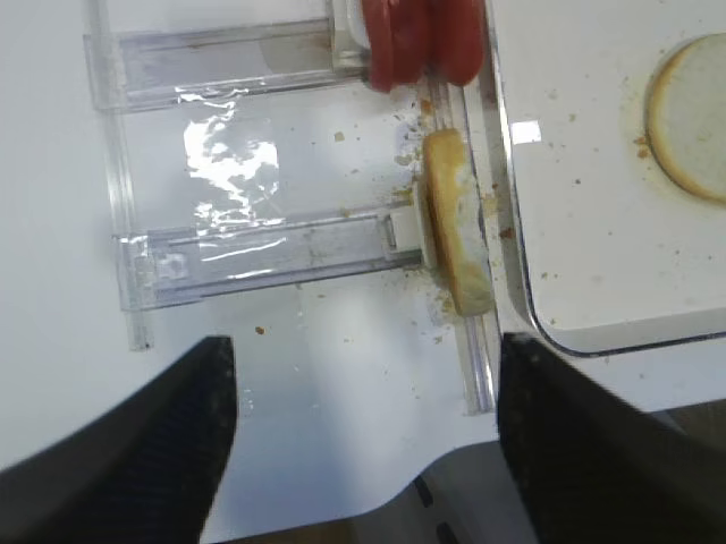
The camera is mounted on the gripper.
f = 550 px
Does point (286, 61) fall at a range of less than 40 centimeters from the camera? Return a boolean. True
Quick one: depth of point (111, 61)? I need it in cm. Approx. 28 centimeters
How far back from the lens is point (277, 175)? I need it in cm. Approx. 29 centimeters
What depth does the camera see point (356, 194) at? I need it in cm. Approx. 29 centimeters
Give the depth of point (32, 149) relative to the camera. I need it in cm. Approx. 28 centimeters
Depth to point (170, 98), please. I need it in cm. Approx. 29 centimeters
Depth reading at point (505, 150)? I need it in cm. Approx. 30 centimeters
